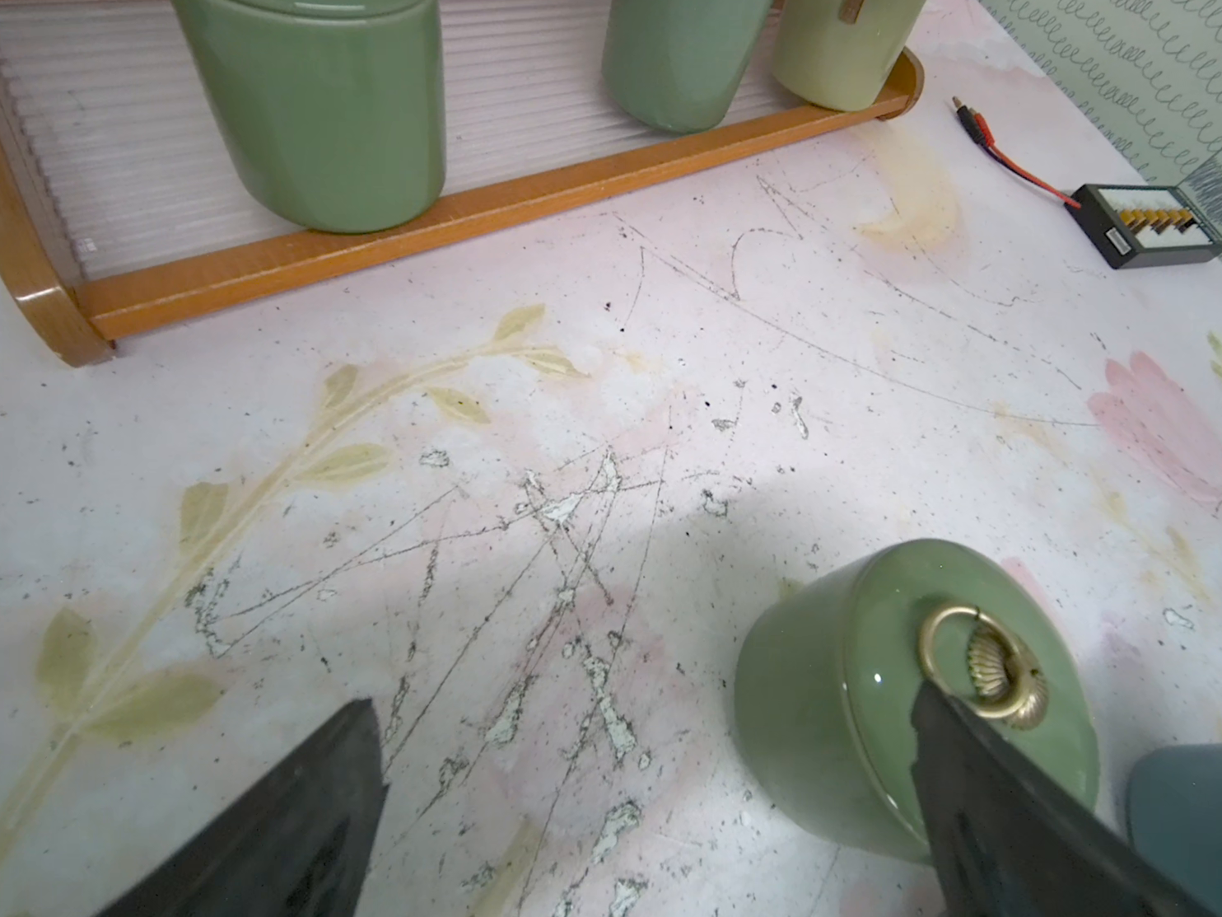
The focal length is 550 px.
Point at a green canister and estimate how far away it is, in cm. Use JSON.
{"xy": [923, 610], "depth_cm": 13.9}
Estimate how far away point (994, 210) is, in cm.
41.5
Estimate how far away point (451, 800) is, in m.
0.162
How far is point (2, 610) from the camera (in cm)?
15.2
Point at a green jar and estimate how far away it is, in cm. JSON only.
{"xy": [309, 16], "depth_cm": 15.2}
